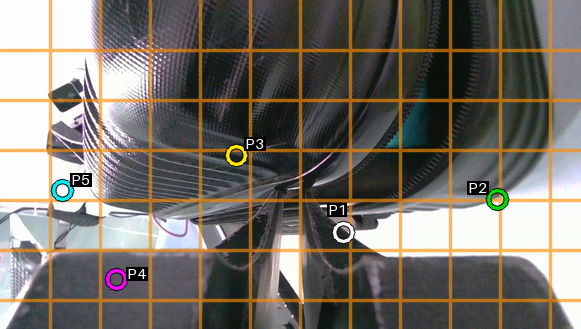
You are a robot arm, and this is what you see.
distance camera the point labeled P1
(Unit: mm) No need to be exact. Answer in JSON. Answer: {"result_mm": 92}
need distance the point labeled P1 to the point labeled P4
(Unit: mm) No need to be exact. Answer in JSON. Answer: {"result_mm": 70}
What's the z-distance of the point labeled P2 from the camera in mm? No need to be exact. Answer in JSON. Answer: {"result_mm": 193}
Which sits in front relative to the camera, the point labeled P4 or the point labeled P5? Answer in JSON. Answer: {"result": "point labeled P4"}
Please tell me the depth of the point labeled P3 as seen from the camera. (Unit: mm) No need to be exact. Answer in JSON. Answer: {"result_mm": 125}
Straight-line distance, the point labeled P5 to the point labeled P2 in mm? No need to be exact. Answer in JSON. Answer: {"result_mm": 843}
